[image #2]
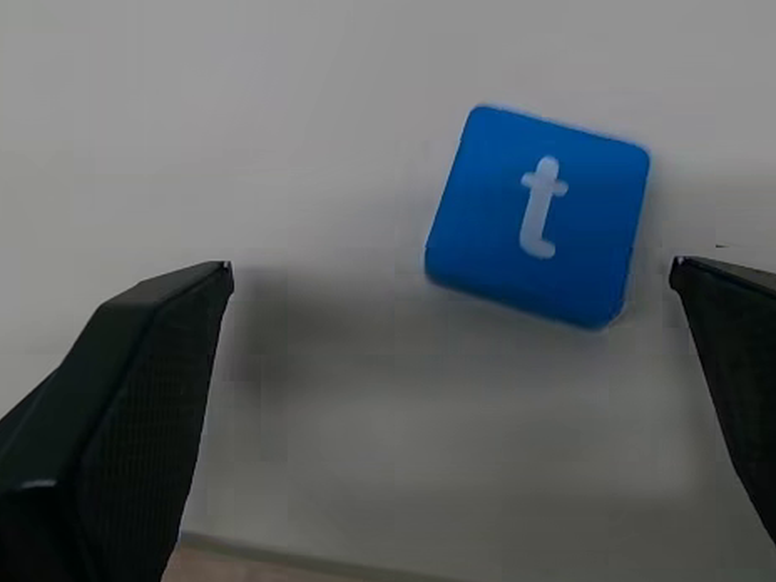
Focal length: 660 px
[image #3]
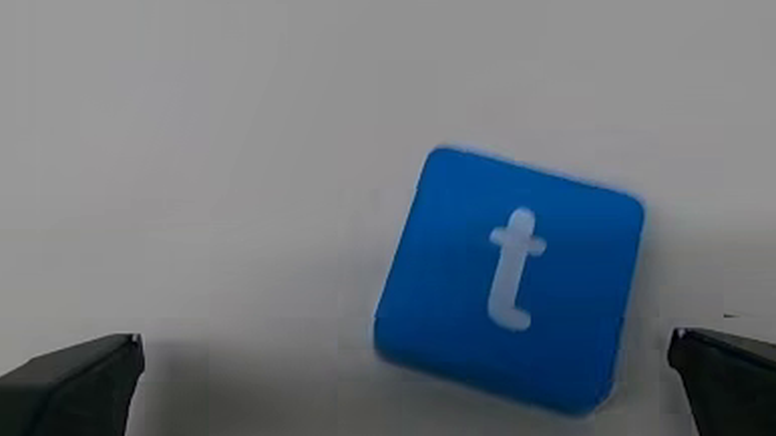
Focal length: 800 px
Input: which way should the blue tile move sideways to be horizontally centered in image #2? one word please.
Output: left
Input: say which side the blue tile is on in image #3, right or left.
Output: right
